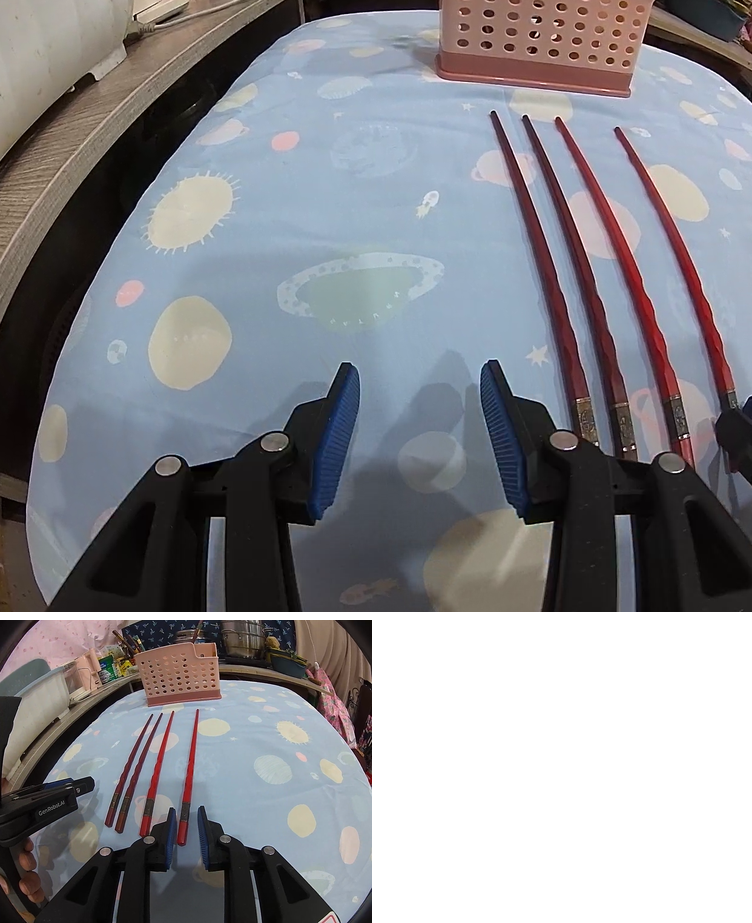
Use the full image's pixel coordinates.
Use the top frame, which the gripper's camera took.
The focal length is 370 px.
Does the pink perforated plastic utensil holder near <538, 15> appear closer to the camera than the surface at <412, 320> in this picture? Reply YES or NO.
NO.
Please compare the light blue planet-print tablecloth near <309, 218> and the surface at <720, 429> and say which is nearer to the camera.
surface at <720, 429>
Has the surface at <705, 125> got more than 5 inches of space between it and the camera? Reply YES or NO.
YES.
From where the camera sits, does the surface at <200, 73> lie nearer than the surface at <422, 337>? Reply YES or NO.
NO.
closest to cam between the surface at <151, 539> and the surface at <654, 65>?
surface at <151, 539>
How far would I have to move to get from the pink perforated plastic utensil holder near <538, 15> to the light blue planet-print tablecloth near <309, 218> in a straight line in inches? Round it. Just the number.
9
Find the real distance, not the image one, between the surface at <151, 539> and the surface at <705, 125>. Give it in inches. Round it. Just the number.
18
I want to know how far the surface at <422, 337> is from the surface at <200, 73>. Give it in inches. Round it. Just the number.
20
